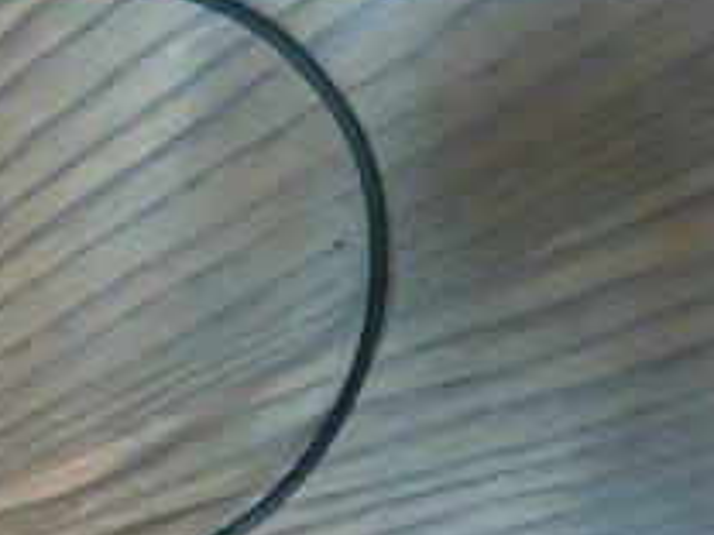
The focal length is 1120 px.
Depth to pixel 365,265, please. Use inches.
~9.4 inches
Depth to pixel 410,348, please. Use inches.
~9.6 inches
Depth to pixel 39,378, please. Use inches.
~10.0 inches
Depth to pixel 1,296, please. Use inches.
~9.8 inches
